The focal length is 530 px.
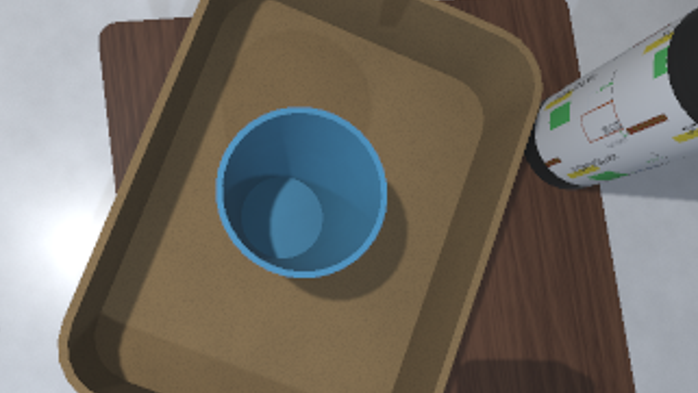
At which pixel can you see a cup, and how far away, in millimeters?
[301,192], 332 millimeters

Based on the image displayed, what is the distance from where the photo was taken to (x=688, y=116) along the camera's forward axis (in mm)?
273

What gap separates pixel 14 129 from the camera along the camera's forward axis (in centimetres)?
30.4

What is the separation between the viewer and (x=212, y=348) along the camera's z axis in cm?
30.4

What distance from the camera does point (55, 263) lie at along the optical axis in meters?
0.29

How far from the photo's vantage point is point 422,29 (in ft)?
1.11

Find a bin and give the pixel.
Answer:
(353,331)

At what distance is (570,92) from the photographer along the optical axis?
34.7 cm

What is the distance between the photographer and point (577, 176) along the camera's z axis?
0.36 m

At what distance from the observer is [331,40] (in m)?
0.36
